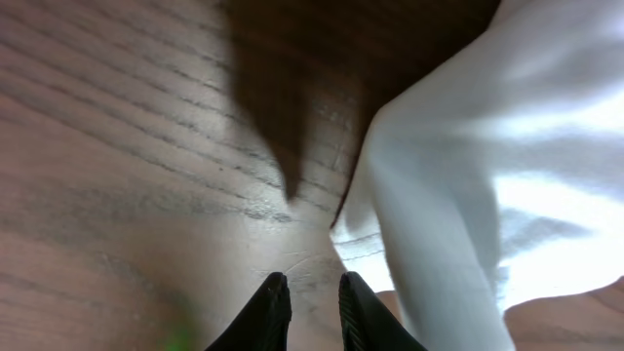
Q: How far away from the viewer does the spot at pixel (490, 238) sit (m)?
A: 0.101
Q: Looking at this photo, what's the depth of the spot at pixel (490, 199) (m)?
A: 0.095
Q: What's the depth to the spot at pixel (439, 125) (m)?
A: 0.084
